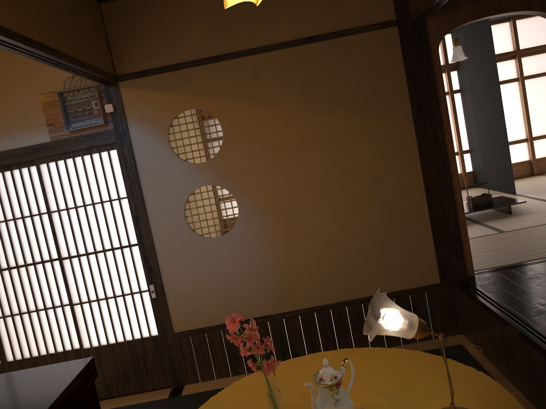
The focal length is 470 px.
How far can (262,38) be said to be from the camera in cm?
354

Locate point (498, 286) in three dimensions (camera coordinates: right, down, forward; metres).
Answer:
(1.63, 0.69, 3.41)

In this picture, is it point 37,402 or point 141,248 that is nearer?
point 37,402

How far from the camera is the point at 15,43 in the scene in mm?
2207

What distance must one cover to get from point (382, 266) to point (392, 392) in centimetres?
188

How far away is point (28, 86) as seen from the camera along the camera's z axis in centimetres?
359

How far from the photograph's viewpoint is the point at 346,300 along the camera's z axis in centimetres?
373

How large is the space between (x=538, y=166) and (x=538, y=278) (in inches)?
203

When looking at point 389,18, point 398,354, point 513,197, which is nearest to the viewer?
point 398,354

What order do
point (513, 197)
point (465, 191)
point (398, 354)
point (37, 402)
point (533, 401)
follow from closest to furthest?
point (37, 402), point (398, 354), point (533, 401), point (513, 197), point (465, 191)

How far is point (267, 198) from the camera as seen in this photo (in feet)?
12.0

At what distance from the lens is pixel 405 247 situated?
3684 mm

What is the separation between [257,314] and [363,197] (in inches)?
48.9

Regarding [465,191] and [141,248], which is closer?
[141,248]

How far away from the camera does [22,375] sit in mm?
2066

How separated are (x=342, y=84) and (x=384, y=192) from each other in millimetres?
887

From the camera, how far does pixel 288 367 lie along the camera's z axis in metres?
2.25

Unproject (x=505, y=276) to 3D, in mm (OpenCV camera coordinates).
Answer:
(1754, 649, 3571)

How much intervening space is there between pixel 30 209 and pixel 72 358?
125 cm

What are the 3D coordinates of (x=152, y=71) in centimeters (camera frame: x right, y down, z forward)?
(-91, -90, 356)

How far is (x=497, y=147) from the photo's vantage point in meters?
6.79

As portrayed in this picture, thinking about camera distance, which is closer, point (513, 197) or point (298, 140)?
point (298, 140)

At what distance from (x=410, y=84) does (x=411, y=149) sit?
1.60ft
